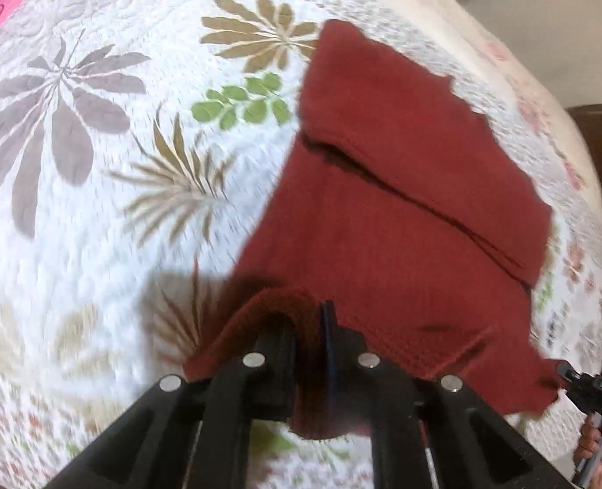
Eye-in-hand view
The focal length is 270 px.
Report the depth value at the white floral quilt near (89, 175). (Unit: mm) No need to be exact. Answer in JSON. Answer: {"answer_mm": 125}
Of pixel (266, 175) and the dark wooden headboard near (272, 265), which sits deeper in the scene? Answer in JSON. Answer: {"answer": null}
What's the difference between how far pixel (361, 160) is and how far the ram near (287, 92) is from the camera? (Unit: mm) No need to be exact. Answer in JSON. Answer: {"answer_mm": null}
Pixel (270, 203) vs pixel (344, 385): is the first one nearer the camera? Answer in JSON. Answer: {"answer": false}
